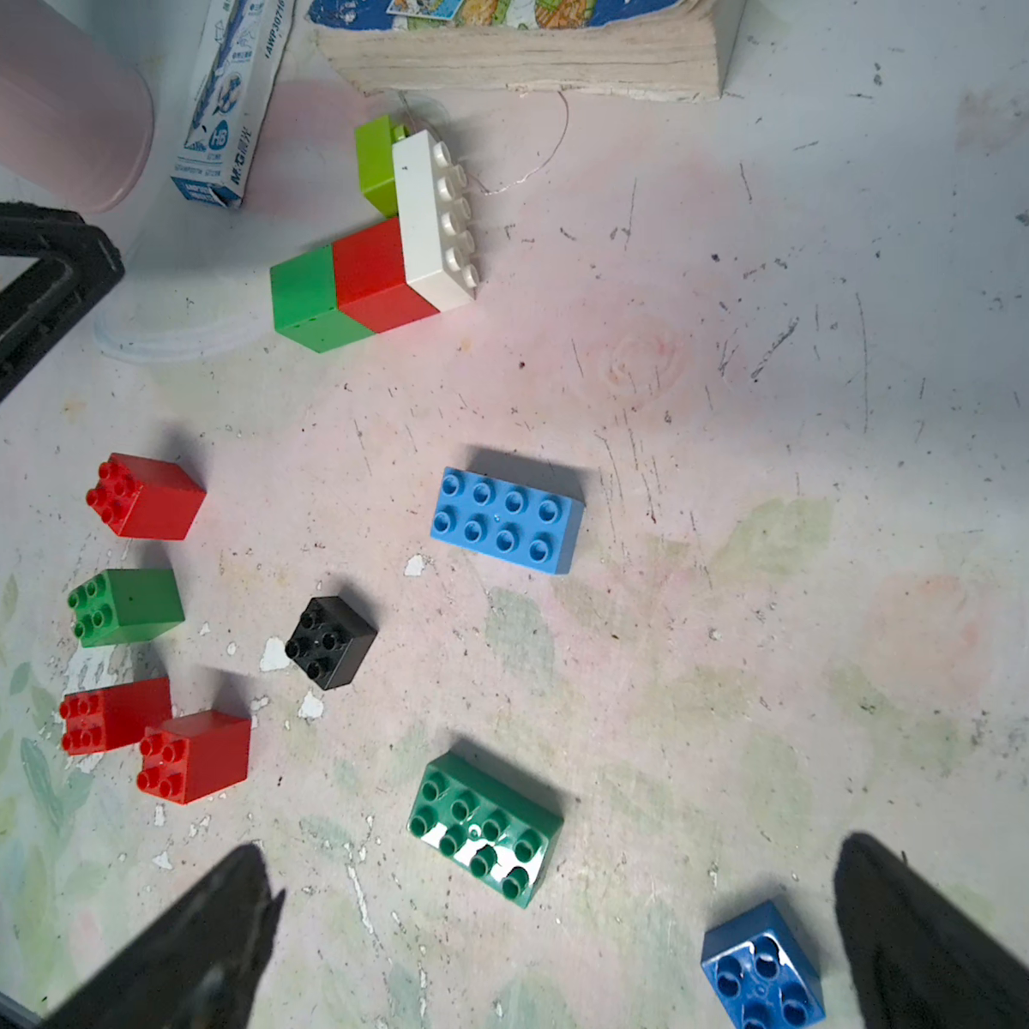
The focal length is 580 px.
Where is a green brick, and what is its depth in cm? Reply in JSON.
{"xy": [476, 820], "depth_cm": 25.5}
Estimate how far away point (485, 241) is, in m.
0.295
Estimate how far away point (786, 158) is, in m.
0.245
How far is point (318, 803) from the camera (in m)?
0.309
